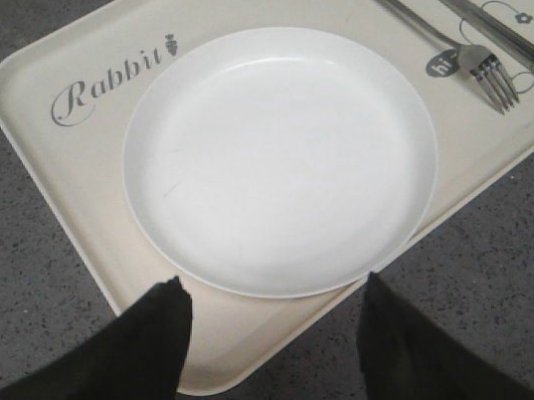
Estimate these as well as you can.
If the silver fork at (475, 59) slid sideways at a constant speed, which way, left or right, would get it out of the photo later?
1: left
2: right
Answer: 1
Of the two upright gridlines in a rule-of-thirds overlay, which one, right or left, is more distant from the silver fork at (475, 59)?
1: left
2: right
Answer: 1
